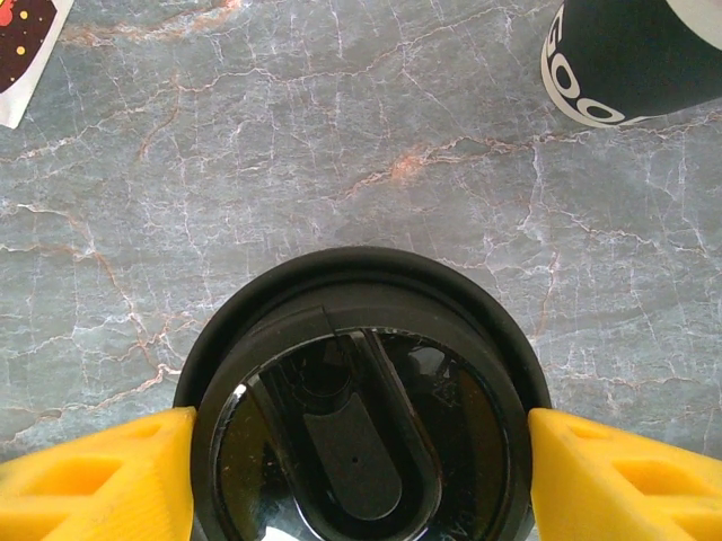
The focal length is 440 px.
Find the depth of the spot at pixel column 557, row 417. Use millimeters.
85 mm
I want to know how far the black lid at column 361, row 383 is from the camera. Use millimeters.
90 mm
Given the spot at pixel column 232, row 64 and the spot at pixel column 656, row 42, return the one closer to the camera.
the spot at pixel column 656, row 42
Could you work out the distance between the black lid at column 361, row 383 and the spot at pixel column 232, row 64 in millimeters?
177 mm
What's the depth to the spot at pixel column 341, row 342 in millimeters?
87 mm
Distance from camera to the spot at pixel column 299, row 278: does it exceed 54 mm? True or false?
true
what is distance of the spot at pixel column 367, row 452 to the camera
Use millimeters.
92 mm
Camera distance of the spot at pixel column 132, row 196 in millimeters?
208 mm
